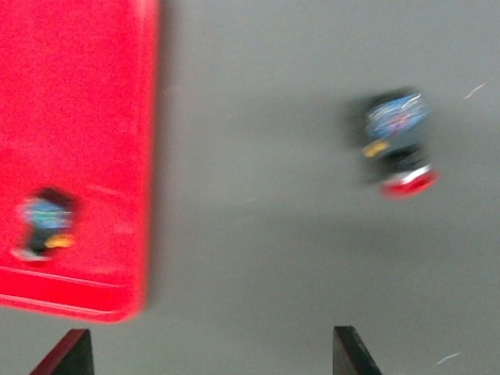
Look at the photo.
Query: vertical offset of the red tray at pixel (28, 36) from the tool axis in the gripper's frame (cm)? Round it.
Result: 18 up
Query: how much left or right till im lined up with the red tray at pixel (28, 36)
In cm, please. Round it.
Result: 16 left
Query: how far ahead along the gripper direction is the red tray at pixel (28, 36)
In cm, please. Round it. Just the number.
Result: 18
